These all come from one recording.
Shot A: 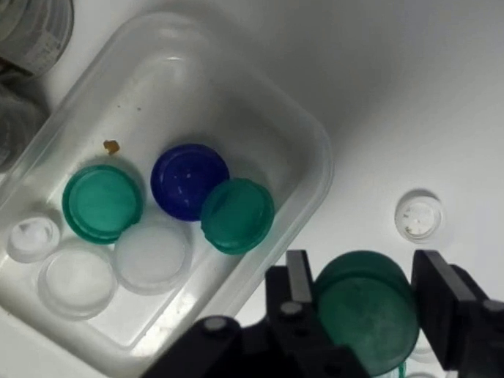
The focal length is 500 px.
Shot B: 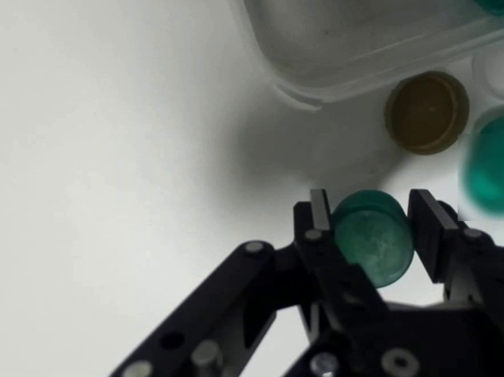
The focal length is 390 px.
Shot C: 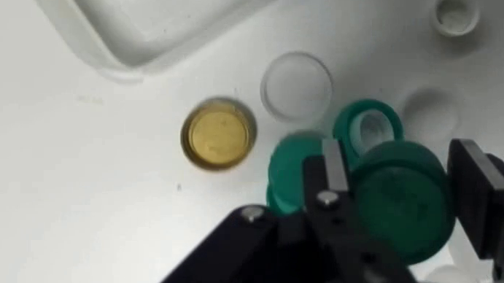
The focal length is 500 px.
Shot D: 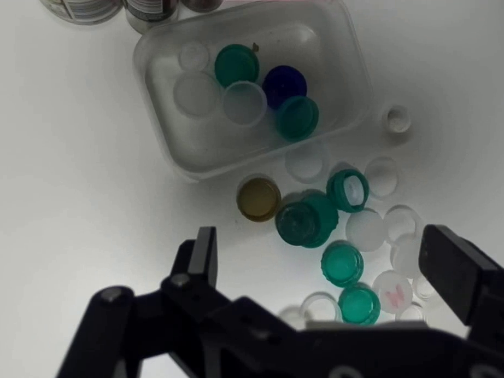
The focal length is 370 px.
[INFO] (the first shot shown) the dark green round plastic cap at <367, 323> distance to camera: 6.1 in
